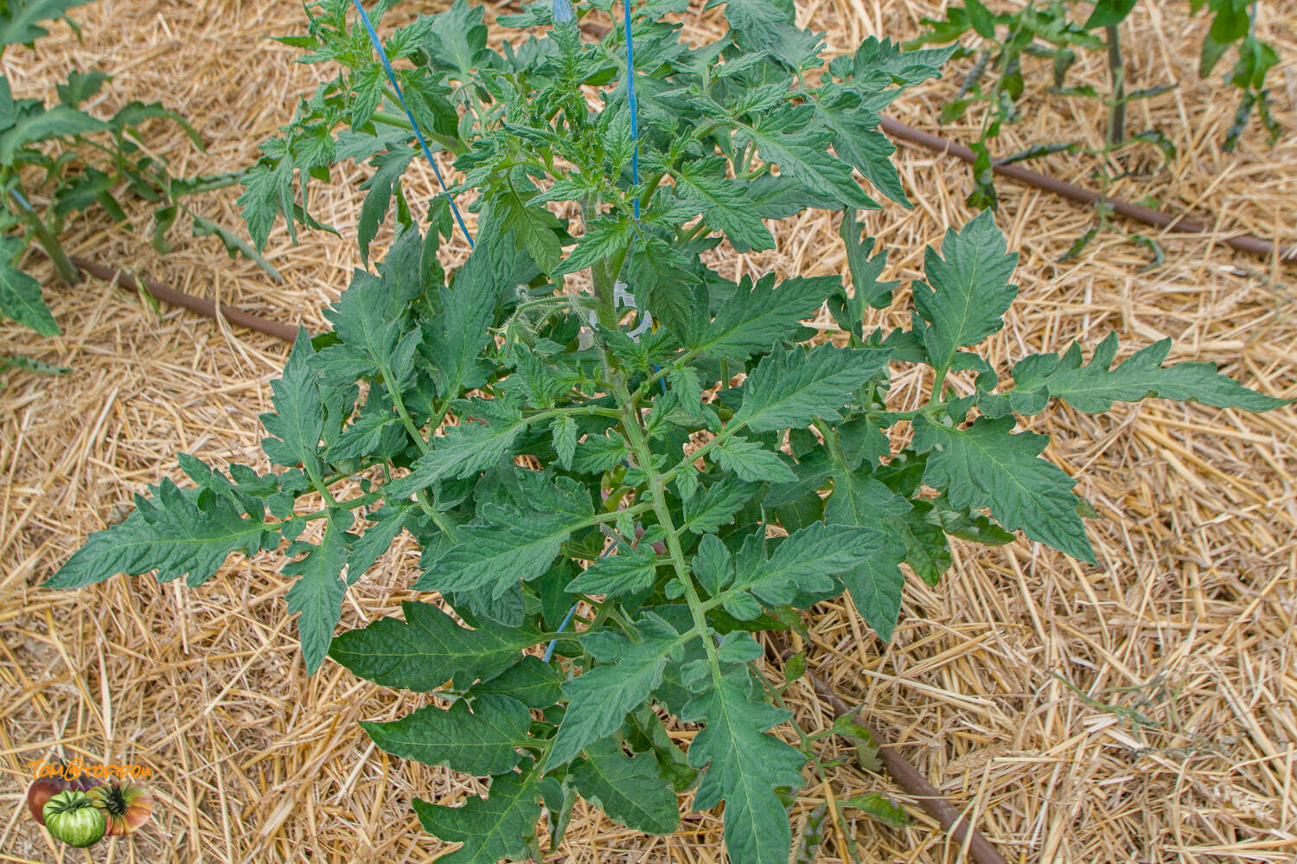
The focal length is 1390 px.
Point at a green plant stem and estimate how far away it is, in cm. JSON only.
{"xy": [671, 529], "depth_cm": 83.1}
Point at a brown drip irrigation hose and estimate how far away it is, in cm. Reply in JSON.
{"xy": [188, 300], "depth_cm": 145.8}
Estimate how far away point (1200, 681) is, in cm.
115.4
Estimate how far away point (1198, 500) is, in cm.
125.8
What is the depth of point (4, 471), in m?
1.35
